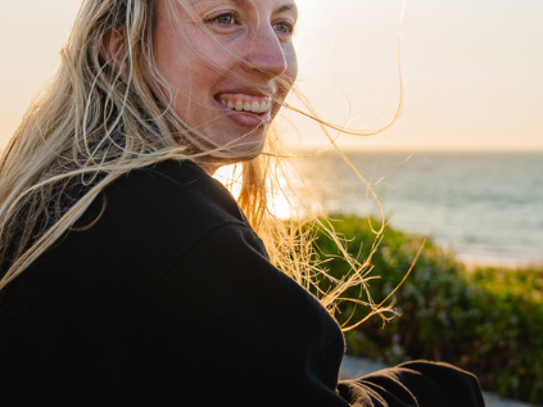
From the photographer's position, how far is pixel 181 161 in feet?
3.57

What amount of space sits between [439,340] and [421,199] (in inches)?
2148

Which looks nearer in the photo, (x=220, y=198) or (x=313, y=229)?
(x=220, y=198)

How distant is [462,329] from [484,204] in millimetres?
50881

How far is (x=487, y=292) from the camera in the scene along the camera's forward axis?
4.60 metres

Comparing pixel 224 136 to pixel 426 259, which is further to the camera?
pixel 426 259

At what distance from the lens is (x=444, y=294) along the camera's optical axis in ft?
15.1

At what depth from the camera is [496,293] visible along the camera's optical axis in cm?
458

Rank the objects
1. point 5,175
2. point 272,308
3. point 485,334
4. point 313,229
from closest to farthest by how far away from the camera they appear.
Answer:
point 272,308 < point 5,175 < point 313,229 < point 485,334

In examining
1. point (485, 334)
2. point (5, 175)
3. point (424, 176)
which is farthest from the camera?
point (424, 176)

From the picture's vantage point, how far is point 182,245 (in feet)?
3.03

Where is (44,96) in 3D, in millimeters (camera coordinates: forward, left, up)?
(1415, 413, 192)

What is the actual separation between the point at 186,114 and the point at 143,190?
35 centimetres

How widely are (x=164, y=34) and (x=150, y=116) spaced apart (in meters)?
0.17

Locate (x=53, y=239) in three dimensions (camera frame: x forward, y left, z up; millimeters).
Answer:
(987, 280, -47)

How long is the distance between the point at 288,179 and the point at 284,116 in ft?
0.97

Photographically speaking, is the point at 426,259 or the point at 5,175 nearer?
the point at 5,175

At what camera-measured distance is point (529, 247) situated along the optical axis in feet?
117

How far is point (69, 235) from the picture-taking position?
0.99m

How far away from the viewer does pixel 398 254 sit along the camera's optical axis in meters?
5.08

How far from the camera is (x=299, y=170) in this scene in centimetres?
181

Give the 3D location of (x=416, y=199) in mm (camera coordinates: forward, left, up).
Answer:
(57959, -10966, 261)

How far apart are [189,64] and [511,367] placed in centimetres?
340
